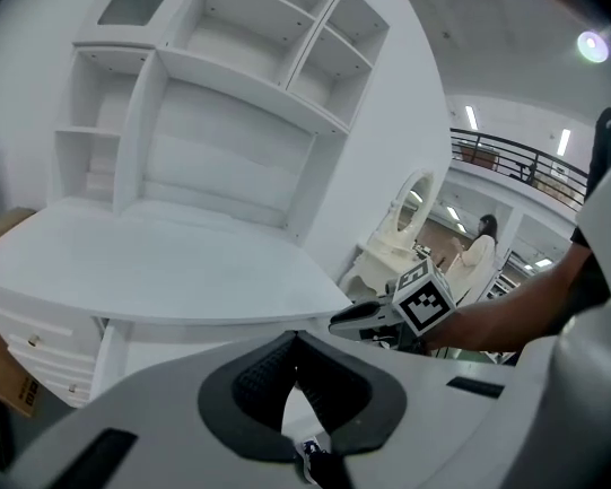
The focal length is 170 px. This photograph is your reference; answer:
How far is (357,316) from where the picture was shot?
0.294 m

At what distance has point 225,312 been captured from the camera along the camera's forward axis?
0.930ft

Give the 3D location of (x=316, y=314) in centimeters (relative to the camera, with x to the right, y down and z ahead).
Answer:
(2.9, 17.2, 40.2)

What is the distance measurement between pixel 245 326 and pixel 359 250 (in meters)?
1.177

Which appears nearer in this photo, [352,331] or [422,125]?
[352,331]

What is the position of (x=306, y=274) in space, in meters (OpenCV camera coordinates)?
(0.004, 0.100, 0.551)

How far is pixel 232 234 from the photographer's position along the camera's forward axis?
58.9 cm

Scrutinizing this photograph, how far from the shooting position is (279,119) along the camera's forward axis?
2.168 feet

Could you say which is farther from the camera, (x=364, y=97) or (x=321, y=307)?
(x=364, y=97)

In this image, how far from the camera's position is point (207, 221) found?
58.7cm

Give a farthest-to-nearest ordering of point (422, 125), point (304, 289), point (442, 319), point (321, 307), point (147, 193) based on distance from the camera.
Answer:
point (422, 125) > point (147, 193) > point (304, 289) > point (321, 307) > point (442, 319)

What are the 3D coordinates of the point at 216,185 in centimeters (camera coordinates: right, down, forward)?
(-38.9, -26.2, 67.4)

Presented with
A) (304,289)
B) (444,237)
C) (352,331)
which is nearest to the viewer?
(352,331)

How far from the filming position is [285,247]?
686 mm

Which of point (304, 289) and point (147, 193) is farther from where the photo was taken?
point (147, 193)

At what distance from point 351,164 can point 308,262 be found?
680mm

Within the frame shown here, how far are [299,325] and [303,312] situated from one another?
0.535 feet

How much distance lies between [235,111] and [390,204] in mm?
1264

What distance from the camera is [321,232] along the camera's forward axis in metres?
1.096

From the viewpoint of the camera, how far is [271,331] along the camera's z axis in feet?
1.444

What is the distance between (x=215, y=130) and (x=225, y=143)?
71 millimetres

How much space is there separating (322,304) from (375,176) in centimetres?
100.9

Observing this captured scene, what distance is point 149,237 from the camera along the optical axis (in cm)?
35.4
